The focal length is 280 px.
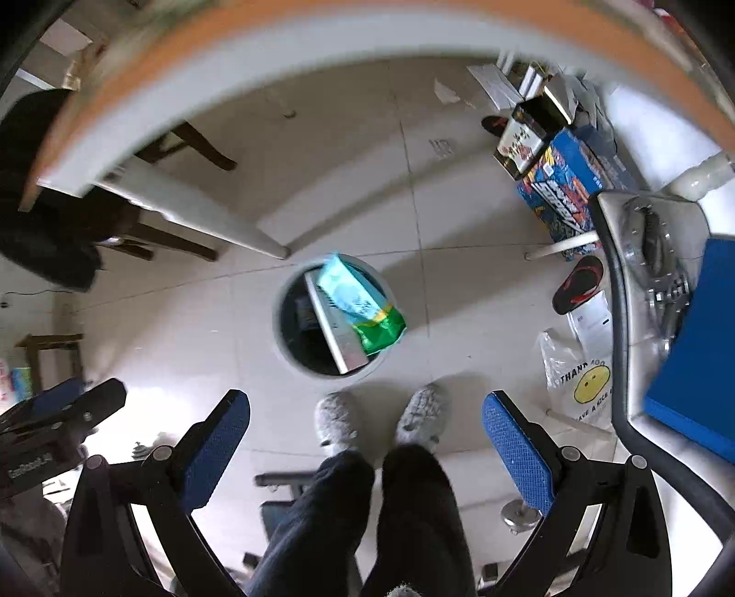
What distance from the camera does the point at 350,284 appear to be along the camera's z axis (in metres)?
0.48

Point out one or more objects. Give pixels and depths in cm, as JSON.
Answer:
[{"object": "round grey trash bin", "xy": [280, 342], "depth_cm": 54.2}, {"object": "long white box", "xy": [333, 333], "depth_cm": 51.4}, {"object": "red-black sandal", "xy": [578, 285], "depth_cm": 67.5}, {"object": "plastic bag", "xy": [583, 386], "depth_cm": 59.1}]

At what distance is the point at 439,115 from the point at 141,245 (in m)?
1.27

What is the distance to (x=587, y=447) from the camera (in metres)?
0.66

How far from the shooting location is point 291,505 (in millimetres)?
719

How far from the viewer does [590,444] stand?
66.2 centimetres

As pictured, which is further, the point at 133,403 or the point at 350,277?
the point at 133,403

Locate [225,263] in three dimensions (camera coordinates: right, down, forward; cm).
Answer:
(-47.0, -16.2, 85.6)

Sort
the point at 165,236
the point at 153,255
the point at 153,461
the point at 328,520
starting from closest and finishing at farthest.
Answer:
1. the point at 153,461
2. the point at 328,520
3. the point at 165,236
4. the point at 153,255

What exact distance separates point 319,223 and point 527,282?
637mm

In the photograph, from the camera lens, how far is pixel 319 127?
826mm

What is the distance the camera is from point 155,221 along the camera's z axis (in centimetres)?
90.3

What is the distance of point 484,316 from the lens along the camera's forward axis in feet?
2.42

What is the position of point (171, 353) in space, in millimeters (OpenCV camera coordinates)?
(-740, 158, 884)

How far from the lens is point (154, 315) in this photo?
904 mm

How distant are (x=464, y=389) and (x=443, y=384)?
0.208 feet

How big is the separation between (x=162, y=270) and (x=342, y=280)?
2.878ft

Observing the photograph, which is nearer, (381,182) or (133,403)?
(381,182)
